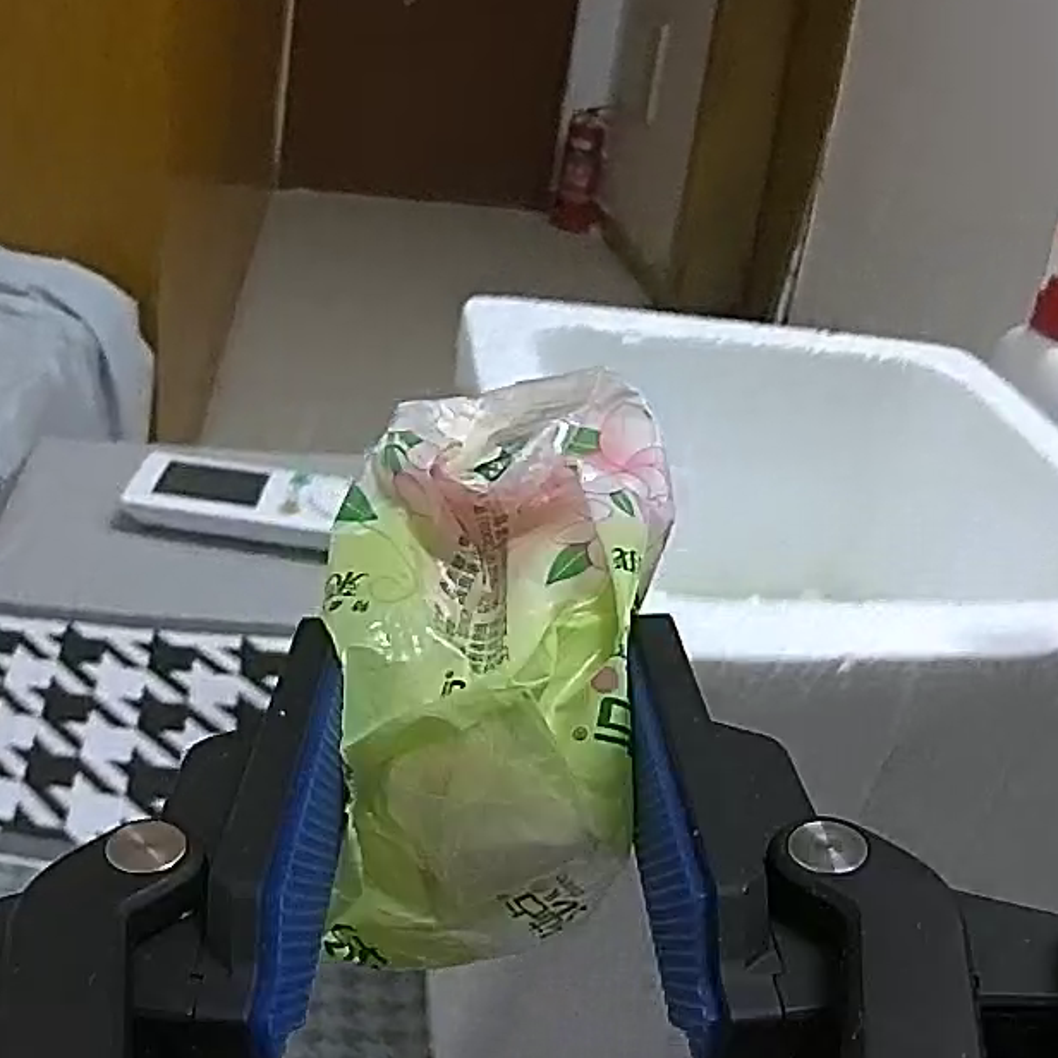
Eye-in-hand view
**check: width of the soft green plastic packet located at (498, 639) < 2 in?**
yes

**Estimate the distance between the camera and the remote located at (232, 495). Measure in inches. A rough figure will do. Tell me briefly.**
I'd estimate 19 in.

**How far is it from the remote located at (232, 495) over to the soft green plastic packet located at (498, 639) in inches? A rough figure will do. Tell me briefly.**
~15 in

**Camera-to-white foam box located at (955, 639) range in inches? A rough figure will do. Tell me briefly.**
Somewhere near 7 in.

